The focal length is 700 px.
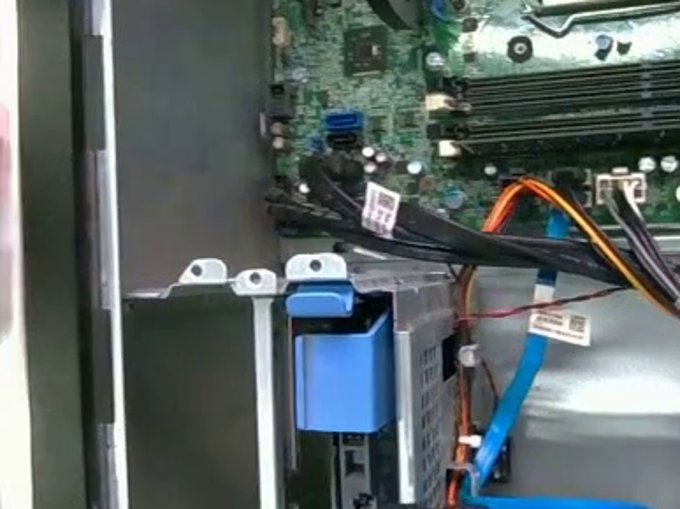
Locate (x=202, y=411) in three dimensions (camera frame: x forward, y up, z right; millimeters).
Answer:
(283, -63, -55)

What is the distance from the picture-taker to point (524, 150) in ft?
0.993

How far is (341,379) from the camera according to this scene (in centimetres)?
18.9

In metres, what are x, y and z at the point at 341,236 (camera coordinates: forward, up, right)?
(0.282, 0.007, 0.001)

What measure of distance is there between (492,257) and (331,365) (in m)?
0.093

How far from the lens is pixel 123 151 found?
0.209 metres

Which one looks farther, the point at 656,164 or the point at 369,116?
the point at 369,116

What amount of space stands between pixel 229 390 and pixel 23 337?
116mm

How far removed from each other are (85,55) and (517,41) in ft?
0.627

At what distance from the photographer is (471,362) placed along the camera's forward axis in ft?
0.846

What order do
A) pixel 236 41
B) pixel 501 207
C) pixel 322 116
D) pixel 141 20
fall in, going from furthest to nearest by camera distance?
pixel 322 116 > pixel 236 41 > pixel 501 207 > pixel 141 20

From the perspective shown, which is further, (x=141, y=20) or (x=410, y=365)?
(x=141, y=20)

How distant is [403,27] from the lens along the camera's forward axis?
0.981 ft

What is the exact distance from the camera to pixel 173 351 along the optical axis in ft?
0.866

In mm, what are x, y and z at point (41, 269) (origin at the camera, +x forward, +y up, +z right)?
(201, -4, -84)

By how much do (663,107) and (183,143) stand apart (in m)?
0.195

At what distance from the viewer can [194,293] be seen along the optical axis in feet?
0.695

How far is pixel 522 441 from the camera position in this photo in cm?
32.8

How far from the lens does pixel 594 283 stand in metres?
0.298

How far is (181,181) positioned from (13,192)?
0.226 metres

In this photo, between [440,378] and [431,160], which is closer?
[440,378]

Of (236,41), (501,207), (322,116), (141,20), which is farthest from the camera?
(322,116)

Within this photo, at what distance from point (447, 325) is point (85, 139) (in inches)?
5.33
